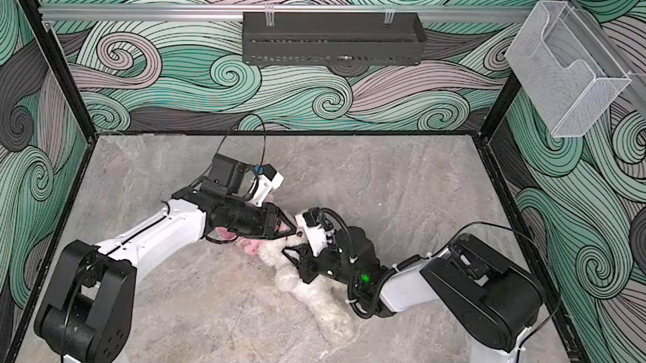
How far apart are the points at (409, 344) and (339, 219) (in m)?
0.35
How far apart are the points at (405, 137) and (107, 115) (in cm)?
88.3
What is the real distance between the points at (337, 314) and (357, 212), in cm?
30.0
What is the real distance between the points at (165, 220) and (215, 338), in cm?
38.7
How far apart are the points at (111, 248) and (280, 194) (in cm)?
63.7
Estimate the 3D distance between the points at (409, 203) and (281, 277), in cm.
44.2
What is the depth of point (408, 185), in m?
1.12
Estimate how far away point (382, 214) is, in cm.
105.6
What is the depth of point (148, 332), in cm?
86.7
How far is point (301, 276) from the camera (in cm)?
85.1
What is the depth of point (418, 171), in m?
1.15
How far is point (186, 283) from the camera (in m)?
0.93
